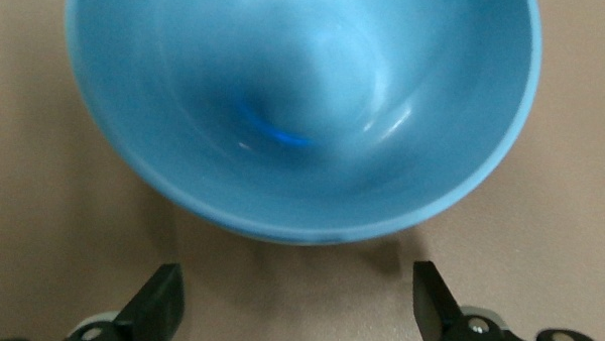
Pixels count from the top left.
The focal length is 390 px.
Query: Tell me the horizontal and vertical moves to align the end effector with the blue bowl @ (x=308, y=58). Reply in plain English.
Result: To face the blue bowl head-on, the hand should translate 0.00 m right and 0.09 m up.
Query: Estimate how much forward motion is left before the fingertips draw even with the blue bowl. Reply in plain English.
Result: The along-axis distance from the fingertips to the blue bowl works out to 0.02 m.
